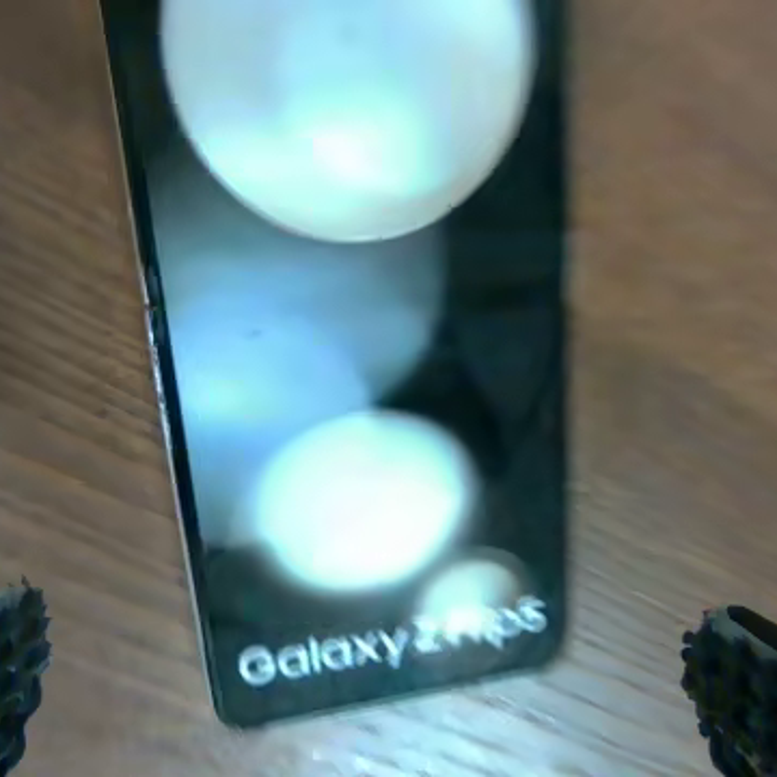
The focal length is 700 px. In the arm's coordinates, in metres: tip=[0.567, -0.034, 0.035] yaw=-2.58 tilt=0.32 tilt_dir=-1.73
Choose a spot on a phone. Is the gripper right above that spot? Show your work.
Phone: pixel (350, 223)
Where the gripper would land: (341, 545)
Offset right in the picture ~ 0.001 m
Offset up in the picture ~ 0.056 m
Picture right, in the arm's axes = (cos(yaw), sin(yaw)) = (cos(-2.58), sin(-2.58)) = (-0.846, -0.533)
Picture up, in the arm's axes = (-sin(yaw), cos(yaw)) = (0.533, -0.846)
Move = offset right * picture right + offset up * picture up = 0.001 * (-0.846, -0.533) + 0.056 * (0.533, -0.846) = (0.029, -0.048) m
New position = tip + move = (0.567, -0.034) + (0.029, -0.048) = (0.596, -0.082) m
Length of the move = sqrt(0.029**2 + (-0.048)**2) = 0.056 m
Lined up (within 0.02 m)? 0.056 >= 0.02, so no
